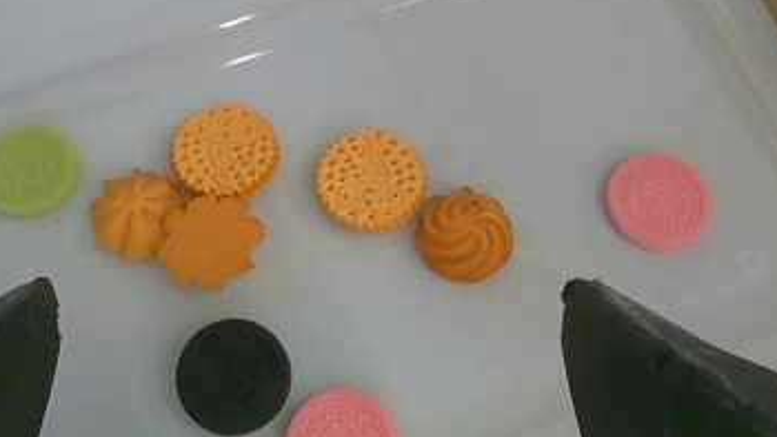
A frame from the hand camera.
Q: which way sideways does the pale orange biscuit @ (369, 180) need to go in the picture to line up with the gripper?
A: Left.
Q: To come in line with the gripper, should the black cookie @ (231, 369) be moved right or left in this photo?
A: Right.
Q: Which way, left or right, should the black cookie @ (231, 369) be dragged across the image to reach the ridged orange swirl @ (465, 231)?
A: Right.
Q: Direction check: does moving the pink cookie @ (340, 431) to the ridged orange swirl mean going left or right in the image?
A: Right.
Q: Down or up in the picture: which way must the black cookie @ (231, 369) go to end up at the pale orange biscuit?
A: Up.
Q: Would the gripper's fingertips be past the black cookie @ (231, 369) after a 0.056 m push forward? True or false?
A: False.
